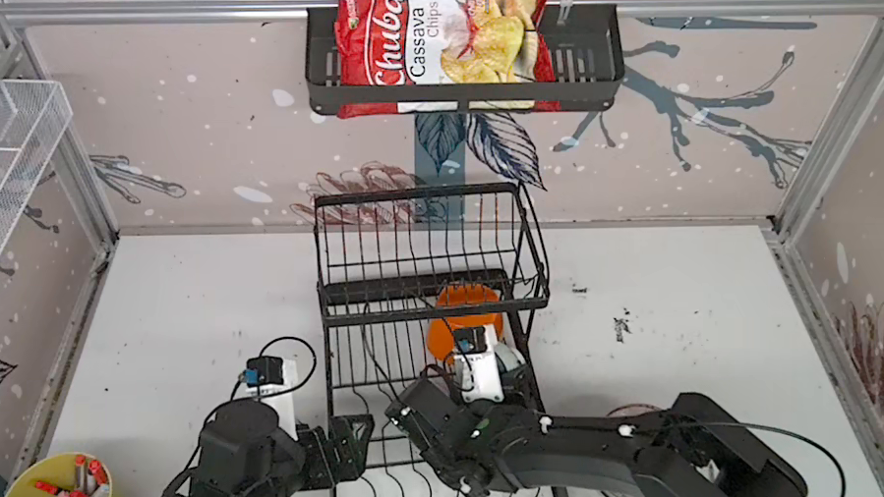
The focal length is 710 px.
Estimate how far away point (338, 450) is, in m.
0.736
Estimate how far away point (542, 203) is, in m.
1.246
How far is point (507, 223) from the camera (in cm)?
93.2
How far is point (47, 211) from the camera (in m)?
1.094
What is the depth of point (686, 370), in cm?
106.2
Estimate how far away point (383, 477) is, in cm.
92.1
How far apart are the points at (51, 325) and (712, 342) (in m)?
1.043
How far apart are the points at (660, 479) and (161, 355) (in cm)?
79.1
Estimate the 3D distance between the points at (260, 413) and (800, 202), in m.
1.022
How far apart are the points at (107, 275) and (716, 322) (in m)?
0.990
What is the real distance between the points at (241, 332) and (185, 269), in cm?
18.4
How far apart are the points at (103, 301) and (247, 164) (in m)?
0.320
